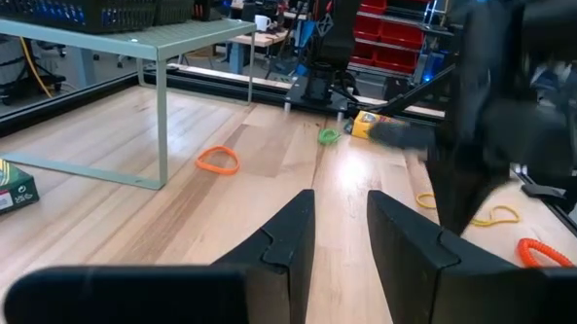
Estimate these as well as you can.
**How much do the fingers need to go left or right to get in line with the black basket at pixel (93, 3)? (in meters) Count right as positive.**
-0.198

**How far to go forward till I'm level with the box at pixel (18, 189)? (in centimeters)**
15.3

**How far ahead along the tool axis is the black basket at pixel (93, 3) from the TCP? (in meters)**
0.195

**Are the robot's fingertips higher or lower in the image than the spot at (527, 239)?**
higher

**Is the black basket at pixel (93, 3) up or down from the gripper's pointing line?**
up

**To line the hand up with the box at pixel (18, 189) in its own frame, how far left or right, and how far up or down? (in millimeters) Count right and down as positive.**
[-276, 72]

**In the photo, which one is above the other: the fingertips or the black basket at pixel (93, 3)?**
the black basket at pixel (93, 3)

